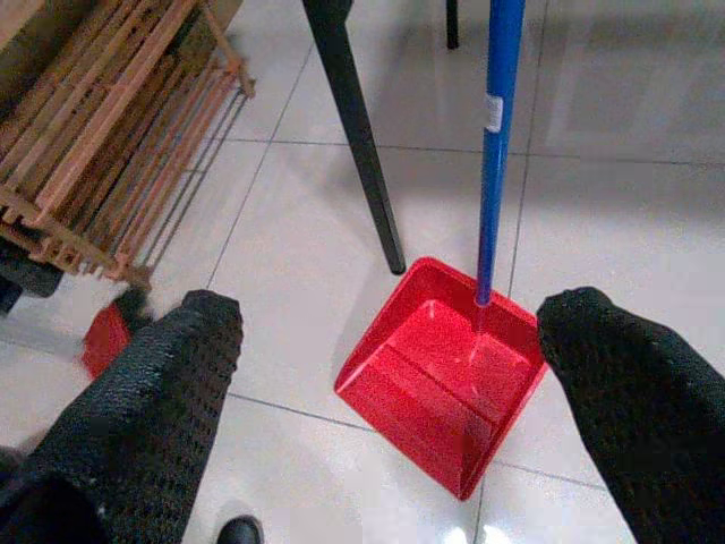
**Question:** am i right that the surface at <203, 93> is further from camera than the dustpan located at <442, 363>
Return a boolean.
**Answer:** true

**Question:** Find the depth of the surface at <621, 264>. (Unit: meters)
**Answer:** 0.699 meters

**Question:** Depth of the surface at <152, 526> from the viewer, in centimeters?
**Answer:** 6.4 centimeters

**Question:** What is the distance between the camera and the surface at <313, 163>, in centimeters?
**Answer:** 94.3 centimeters

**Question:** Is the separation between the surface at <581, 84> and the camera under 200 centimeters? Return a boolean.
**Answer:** true

